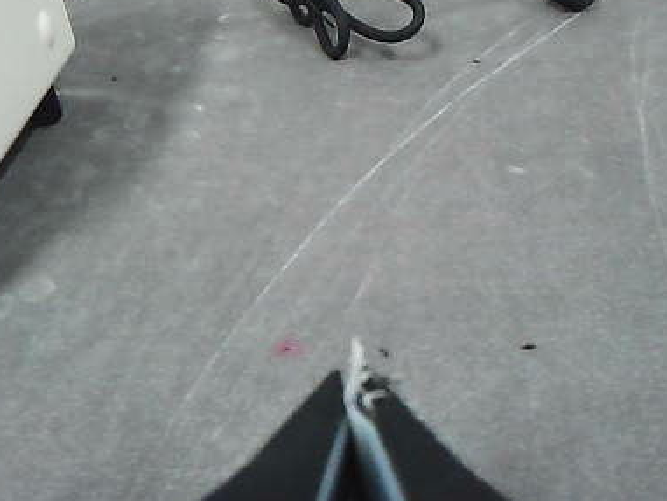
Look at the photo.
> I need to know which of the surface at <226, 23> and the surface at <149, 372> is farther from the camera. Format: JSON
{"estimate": "surface at <226, 23>"}
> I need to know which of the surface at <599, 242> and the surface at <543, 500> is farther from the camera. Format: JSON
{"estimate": "surface at <599, 242>"}
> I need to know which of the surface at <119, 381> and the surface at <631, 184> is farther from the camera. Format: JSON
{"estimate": "surface at <631, 184>"}
